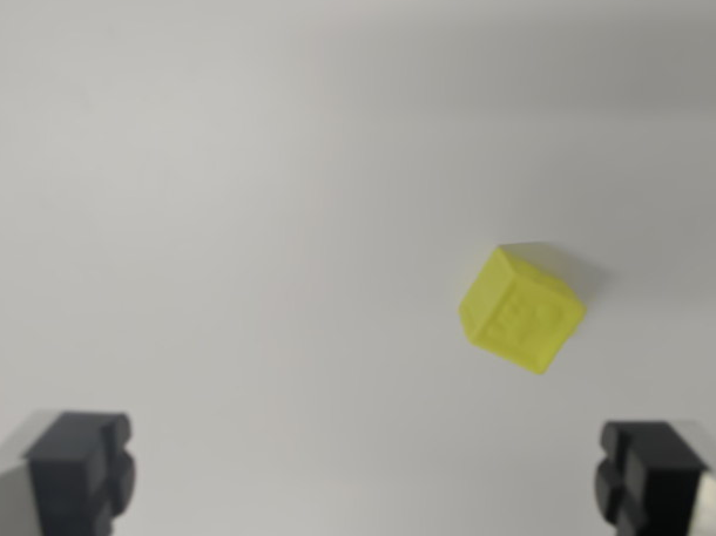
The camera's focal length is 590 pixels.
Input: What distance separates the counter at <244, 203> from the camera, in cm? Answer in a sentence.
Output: The camera is separated from the counter at <244, 203> by 41.1 centimetres.
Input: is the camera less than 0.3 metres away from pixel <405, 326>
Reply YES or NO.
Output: NO.
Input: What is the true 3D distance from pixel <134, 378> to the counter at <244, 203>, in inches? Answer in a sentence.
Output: The segment joining pixel <134, 378> and the counter at <244, 203> has a length of 6.5 inches.
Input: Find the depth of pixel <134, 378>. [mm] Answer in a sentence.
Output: From the viewpoint of this photo, pixel <134, 378> is 457 millimetres away.
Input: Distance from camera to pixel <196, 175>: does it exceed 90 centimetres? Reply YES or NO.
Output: NO.
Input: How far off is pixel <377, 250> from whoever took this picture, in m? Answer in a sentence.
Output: The z-distance from the camera to pixel <377, 250> is 0.419 metres.
